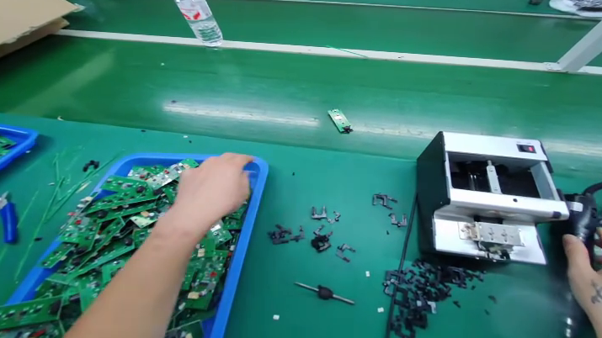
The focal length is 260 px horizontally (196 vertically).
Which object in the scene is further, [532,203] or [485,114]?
[485,114]

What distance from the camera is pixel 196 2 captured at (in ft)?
1.946

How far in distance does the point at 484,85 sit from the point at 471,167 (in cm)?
39.1

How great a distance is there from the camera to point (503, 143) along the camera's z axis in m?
0.317

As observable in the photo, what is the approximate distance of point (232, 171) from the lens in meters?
0.371

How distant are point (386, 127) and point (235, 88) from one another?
0.392 metres

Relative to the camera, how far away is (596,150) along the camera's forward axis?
0.469m

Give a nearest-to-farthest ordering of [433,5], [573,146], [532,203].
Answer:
[532,203] → [573,146] → [433,5]

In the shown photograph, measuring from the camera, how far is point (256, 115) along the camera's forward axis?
57.7cm

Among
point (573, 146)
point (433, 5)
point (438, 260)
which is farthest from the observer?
point (433, 5)

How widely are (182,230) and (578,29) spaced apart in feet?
5.171

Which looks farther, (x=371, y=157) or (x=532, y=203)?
(x=371, y=157)

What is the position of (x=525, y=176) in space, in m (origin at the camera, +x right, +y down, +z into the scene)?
(0.321, 0.017, 0.360)

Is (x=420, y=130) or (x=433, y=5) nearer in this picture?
(x=420, y=130)

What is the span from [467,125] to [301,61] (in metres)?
0.476

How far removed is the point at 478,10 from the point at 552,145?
0.868m

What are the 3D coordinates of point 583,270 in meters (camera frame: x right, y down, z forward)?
(0.334, 0.157, 0.324)

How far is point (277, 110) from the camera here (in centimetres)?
57.8

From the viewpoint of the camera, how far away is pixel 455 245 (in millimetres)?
344

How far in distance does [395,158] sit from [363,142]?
73 mm

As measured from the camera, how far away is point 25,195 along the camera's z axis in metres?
0.554

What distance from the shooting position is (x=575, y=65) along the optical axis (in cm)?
54.7

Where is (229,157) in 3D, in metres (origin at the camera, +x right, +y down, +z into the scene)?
(-0.101, -0.024, 0.404)
